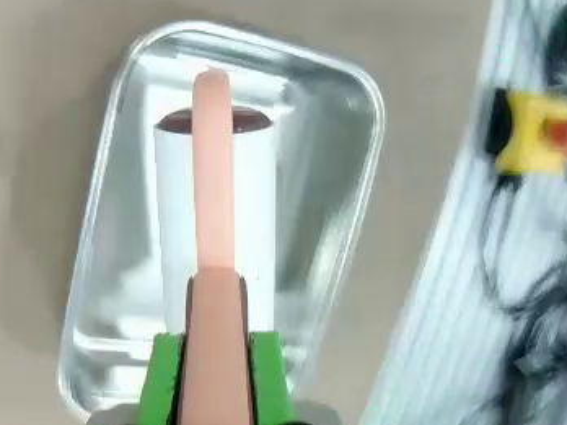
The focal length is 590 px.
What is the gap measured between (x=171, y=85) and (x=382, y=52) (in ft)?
0.423

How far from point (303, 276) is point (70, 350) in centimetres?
12.6

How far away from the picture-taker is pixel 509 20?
0.576m

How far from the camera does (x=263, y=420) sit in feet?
0.375

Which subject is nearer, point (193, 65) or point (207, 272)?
point (207, 272)

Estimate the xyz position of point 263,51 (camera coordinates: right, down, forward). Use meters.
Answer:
(-0.008, -0.068, 0.243)

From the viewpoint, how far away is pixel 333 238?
29.3 cm

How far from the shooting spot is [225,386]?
0.403ft

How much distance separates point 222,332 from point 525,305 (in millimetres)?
670

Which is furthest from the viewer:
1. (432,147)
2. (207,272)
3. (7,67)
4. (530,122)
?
(530,122)

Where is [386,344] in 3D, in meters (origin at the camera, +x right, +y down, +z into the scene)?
(0.074, 0.092, 0.404)

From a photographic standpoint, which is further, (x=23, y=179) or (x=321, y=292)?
(x=321, y=292)

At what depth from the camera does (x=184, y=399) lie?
119 mm

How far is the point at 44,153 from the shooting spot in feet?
0.850

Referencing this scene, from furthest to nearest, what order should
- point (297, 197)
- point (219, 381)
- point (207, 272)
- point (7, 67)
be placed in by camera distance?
1. point (297, 197)
2. point (7, 67)
3. point (207, 272)
4. point (219, 381)

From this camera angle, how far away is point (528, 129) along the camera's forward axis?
0.553 meters

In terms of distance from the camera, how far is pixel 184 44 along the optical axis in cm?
24.7

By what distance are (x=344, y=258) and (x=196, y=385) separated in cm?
17.0

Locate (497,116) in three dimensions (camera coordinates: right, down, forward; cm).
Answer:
(22.5, -9.9, 58.8)

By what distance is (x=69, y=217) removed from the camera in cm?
27.4

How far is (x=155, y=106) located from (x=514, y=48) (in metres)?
0.459

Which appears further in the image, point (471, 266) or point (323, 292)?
point (471, 266)

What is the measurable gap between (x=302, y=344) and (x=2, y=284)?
155 mm
